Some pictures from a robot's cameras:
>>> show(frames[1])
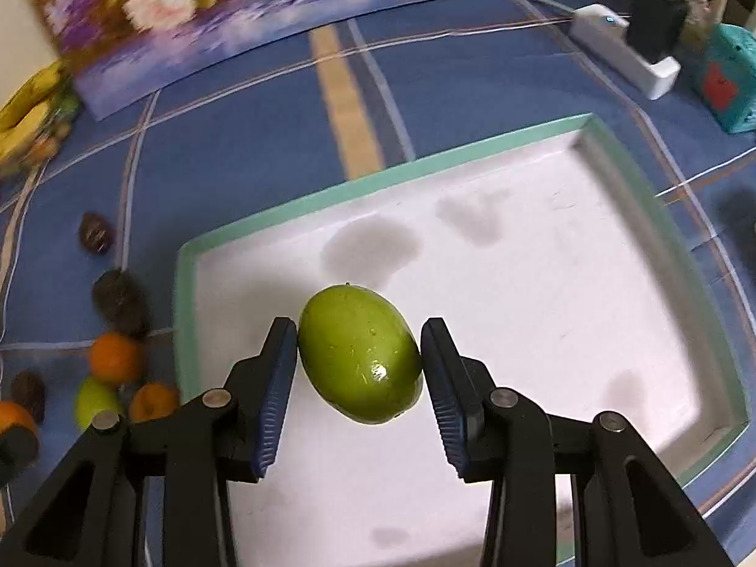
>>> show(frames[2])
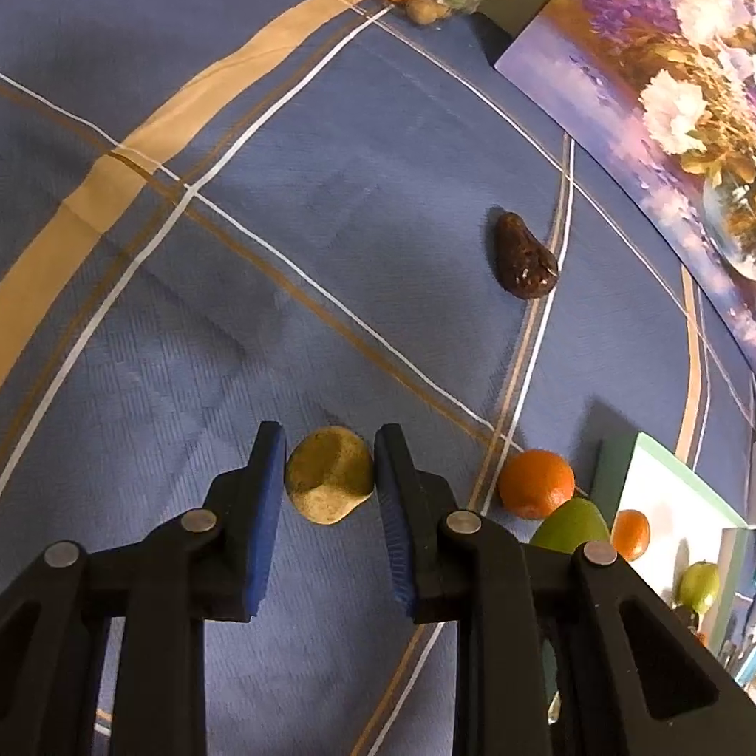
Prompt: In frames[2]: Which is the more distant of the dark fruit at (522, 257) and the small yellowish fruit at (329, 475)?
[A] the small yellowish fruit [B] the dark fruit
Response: B

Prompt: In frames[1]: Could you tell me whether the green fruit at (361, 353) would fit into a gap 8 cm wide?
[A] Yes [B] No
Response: A

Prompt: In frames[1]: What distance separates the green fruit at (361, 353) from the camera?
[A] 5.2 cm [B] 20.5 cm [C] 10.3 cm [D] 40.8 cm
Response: C

